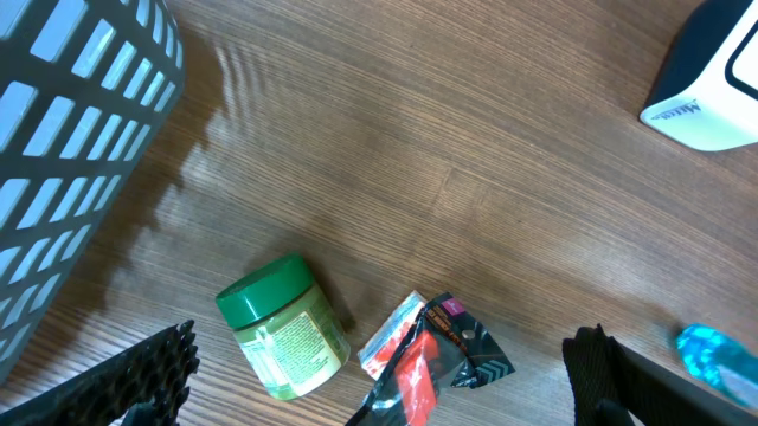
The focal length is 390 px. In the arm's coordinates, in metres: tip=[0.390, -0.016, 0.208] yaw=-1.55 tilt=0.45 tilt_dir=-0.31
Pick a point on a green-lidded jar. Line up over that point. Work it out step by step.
Green-lidded jar: pixel (277, 312)
Going straight down, the gripper lands at: (335, 245)
Offset right in the picture ≈ -0.040 m
Offset up in the picture ≈ -0.035 m
Picture right, in the arm's axes = (cos(yaw), sin(yaw)) = (cos(-1.55), sin(-1.55)) = (0.021, -1.000)
Picture up, in the arm's axes = (-sin(yaw), cos(yaw)) = (1.000, 0.021)
Move = offset right · picture right + offset up · picture up = -0.040 · (0.021, -1.000) + (-0.035) · (1.000, 0.021) = (-0.036, 0.039) m
Goal = tip + move = (0.390, -0.016) + (-0.036, 0.039) = (0.354, 0.023) m
Distance to move = √((-0.036)² + 0.039²) = 0.053 m
Lined up already (within 0.02 m)? 0.053 ≥ 0.02, so no
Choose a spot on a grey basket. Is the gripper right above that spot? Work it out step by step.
Grey basket: pixel (92, 66)
Going straight down, the gripper lands at: (335, 245)
Offset right in the picture ≈ -0.105 m
Offset up in the picture ≈ 0.091 m
Picture right, in the arm's axes = (cos(yaw), sin(yaw)) = (cos(-1.55), sin(-1.55)) = (0.021, -1.000)
Picture up, in the arm's axes = (-sin(yaw), cos(yaw)) = (1.000, 0.021)
Move = offset right · picture right + offset up · picture up = -0.105 · (0.021, -1.000) + 0.091 · (1.000, 0.021) = (0.089, 0.107) m
Goal = tip + move = (0.390, -0.016) + (0.089, 0.107) = (0.479, 0.091) m
Distance to move = √(0.089² + 0.107²) = 0.139 m
Lined up (within 0.02 m)? 0.139 ≥ 0.02, so no
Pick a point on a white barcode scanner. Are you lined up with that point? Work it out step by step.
White barcode scanner: pixel (701, 108)
Going straight down, the gripper lands at: (335, 245)
Offset right in the picture ≈ 0.284 m
Offset up in the picture ≈ 0.112 m
Picture right, in the arm's axes = (cos(yaw), sin(yaw)) = (cos(-1.55), sin(-1.55)) = (0.021, -1.000)
Picture up, in the arm's axes = (-sin(yaw), cos(yaw)) = (1.000, 0.021)
Move = offset right · picture right + offset up · picture up = 0.284 · (0.021, -1.000) + 0.112 · (1.000, 0.021) = (0.118, -0.282) m
Goal = tip + move = (0.390, -0.016) + (0.118, -0.282) = (0.508, -0.298) m
Distance to move = √(0.118² + (-0.282)²) = 0.306 m
Lined up (within 0.02 m)? 0.306 ≥ 0.02, so no
